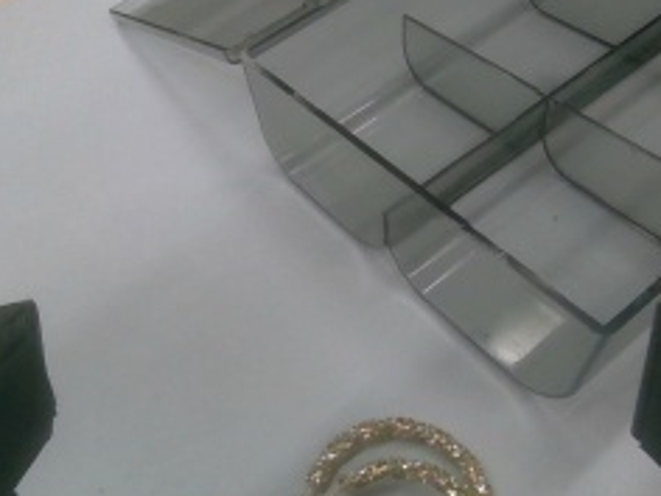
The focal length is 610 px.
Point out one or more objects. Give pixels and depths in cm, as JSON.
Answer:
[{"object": "box", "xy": [527, 326], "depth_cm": 13.3}]

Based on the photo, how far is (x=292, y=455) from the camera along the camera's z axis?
0.147 metres

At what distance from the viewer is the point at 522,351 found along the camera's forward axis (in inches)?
5.62

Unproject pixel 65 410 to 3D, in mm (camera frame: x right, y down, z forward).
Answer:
(-73, 45, 159)

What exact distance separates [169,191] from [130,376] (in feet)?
0.223

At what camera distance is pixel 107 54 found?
0.254m

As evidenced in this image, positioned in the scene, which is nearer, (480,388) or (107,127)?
(480,388)

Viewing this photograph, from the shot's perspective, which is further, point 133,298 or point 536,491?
point 133,298

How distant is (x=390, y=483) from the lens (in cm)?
14.2

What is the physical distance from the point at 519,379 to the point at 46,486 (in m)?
0.123

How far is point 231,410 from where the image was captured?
15.6 cm

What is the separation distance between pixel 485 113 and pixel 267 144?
0.234 feet

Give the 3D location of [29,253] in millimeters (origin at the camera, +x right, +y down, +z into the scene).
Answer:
(-100, 2, 193)

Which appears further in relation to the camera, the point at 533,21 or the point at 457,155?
the point at 533,21

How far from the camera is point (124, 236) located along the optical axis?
19.4cm

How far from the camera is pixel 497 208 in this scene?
0.185m

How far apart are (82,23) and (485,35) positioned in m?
0.174

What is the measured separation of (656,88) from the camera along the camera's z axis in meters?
0.208
